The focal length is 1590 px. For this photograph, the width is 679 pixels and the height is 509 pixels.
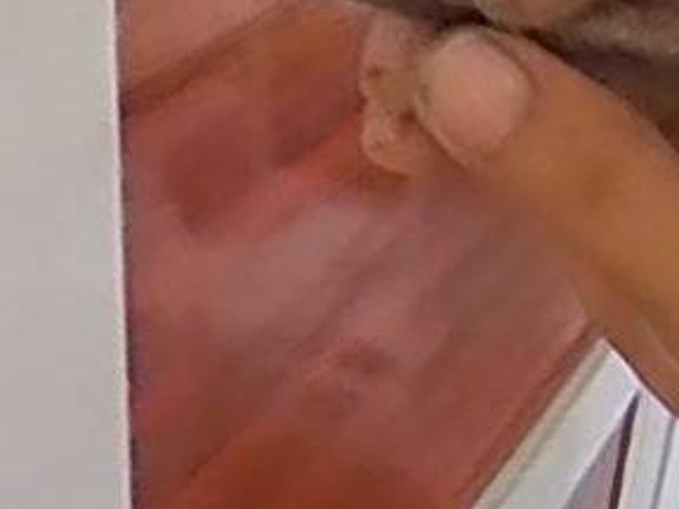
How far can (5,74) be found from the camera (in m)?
0.348

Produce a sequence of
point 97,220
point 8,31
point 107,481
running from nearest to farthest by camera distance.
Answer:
point 8,31
point 97,220
point 107,481

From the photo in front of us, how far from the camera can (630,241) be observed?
23.7 centimetres

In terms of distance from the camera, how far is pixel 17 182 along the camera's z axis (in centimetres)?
35.9

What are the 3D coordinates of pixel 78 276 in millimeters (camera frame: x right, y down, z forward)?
(-61, 6, 384)

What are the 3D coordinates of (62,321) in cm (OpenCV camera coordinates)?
(-6.5, 1.6, 38.3)

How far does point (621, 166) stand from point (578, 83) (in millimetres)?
14

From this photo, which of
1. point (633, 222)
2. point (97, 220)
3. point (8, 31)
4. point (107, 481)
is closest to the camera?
point (633, 222)

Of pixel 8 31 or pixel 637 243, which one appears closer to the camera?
pixel 637 243

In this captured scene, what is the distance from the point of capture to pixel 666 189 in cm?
23.7

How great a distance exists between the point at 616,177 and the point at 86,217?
0.177 meters

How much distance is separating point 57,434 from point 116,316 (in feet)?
0.106

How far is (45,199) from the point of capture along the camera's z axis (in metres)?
0.367

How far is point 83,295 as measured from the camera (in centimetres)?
38.8

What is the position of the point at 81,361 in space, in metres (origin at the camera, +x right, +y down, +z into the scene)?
(-0.063, 0.026, 0.396)

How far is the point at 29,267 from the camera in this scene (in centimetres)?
36.8

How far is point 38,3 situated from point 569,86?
0.494 ft

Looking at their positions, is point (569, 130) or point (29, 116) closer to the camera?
point (569, 130)

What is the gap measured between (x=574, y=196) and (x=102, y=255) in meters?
0.179

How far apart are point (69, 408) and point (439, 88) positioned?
0.185 metres

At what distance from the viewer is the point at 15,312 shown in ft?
1.197

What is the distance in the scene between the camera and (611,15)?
0.241m

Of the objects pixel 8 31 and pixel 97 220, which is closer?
pixel 8 31
